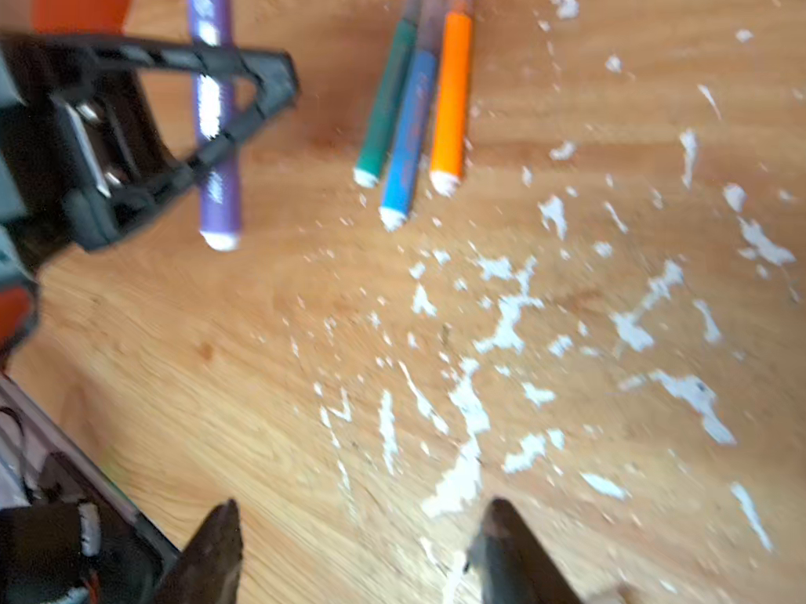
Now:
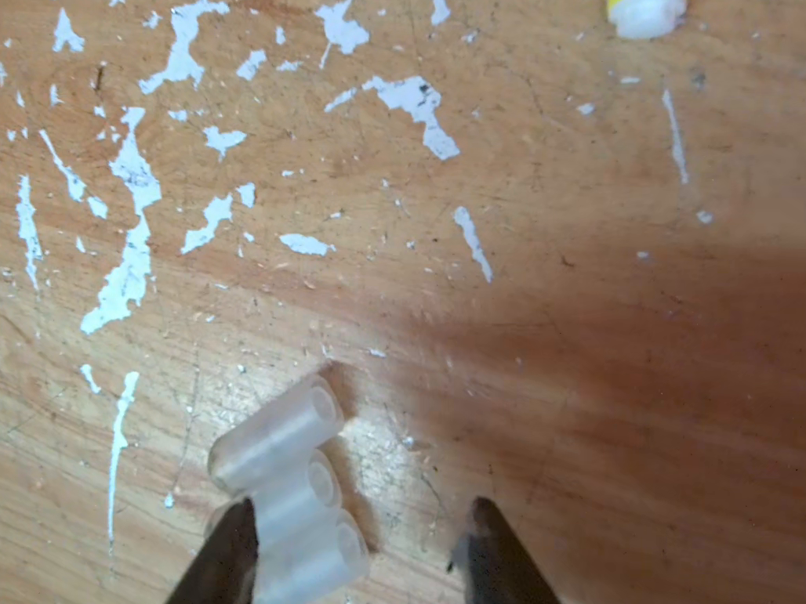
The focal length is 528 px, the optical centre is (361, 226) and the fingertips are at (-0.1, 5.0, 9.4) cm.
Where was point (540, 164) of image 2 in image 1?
out of view
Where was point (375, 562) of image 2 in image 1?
out of view
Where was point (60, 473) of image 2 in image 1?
out of view
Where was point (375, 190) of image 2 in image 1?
[662, 456]
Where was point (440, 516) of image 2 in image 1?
out of view
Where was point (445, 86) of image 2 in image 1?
[719, 388]
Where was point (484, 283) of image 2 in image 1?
[764, 551]
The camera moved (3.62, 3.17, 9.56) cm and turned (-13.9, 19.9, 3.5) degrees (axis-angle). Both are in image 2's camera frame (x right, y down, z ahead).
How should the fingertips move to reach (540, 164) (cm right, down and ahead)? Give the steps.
In image 1: out of view, so can't triangulate
Depth ≈ 13.0 cm
Right of the camera = (x - centre x) × depth / focal length = (540 - 361) × 13.0 / 528 = 4.4 cm
Down from the camera = (y - centre y) × depth / focal length = (164 - 226) × 13.0 / 528 = -1.5 cm
From the fingertips = (right, down, depth) - fingertips = (4.4, -1.5, 13.0) - (-0.1, 5.0, 9.4) = (4.5, -6.5, 3.6) cm
Would the fingertips close on that exact spot? no
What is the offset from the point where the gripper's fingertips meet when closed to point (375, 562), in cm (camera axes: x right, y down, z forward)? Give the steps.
In image 1: out of view, so can't triangulate
Depth ≈ 13.9 cm
Right of the camera ≈ 0.4 cm
Down from the camera ≈ 8.3 cm
From the fingertips = (right, down, depth) - fingertips = (0.4, 8.3, 13.9) - (-0.1, 5.0, 9.4) = (0.5, 3.3, 4.5) cm
Would the fingertips close on that exact spot? no
